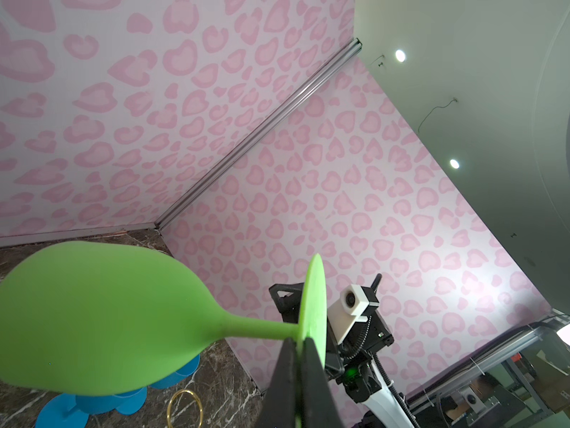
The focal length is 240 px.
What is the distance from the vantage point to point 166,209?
939 mm

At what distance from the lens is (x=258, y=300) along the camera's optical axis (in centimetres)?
92.6

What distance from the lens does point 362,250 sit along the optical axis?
841mm

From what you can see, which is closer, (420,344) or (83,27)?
(83,27)

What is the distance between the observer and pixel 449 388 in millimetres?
752

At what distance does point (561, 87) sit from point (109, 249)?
2.251m

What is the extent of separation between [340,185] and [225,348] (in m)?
0.664

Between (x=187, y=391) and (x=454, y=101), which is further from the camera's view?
(x=454, y=101)

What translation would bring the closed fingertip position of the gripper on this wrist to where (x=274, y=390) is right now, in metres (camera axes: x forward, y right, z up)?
(-0.026, -0.007, 0.005)

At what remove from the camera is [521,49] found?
1422 millimetres

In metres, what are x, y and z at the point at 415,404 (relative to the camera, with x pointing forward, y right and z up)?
(0.772, 0.436, -0.591)

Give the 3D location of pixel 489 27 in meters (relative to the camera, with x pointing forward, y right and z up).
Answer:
(1.515, 1.356, 1.147)

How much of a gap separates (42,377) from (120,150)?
544 mm

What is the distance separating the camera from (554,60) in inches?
51.19

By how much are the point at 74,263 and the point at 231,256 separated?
32.28 inches

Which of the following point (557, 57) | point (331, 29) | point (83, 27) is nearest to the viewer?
point (83, 27)

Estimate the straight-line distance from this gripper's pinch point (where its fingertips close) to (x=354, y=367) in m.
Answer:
0.403

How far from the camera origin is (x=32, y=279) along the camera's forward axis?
0.131 meters

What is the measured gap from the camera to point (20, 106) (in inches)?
14.63

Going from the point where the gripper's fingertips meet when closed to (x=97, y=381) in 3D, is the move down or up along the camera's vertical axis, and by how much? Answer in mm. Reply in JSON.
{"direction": "down", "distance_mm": 24}

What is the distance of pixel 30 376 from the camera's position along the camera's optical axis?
12.4cm

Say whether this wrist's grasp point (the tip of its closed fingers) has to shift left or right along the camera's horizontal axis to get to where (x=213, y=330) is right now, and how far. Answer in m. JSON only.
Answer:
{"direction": "left", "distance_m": 0.042}

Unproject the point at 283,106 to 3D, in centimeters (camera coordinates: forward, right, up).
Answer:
(84.3, -0.5, 35.3)

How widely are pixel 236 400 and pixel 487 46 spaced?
2411 mm

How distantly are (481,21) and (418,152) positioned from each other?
1.529 metres

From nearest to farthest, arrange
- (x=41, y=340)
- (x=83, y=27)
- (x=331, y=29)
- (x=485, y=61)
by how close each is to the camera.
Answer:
(x=41, y=340) < (x=83, y=27) < (x=331, y=29) < (x=485, y=61)

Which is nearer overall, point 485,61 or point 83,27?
point 83,27
